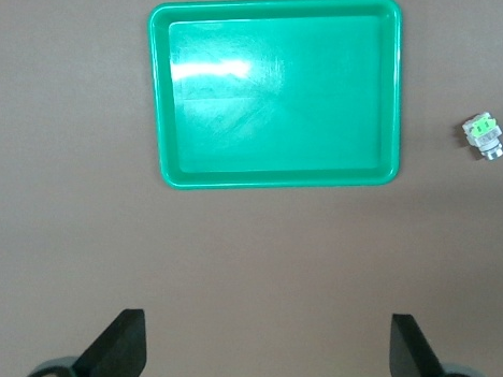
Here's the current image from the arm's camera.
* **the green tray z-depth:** 58.8 cm
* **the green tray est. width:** 33.5 cm
